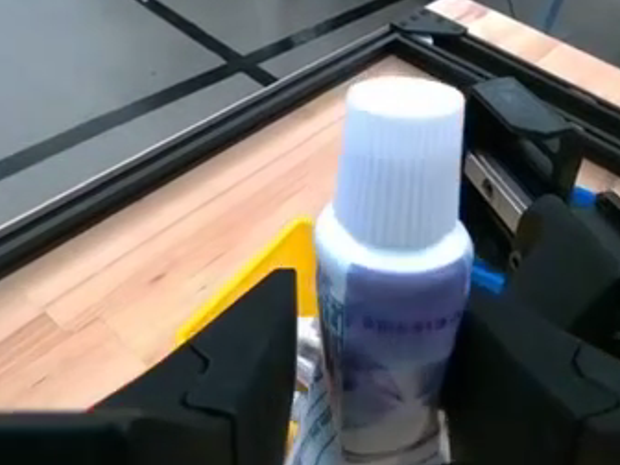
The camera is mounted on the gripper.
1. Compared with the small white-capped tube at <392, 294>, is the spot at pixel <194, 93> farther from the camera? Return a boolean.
true
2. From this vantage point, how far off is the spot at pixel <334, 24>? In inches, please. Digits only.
91.8
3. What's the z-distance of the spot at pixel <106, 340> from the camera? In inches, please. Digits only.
13.9
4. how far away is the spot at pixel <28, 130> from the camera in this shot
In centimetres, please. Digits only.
170.6
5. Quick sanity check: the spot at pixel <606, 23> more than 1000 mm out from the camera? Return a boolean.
true
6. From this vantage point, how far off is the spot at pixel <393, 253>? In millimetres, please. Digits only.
78
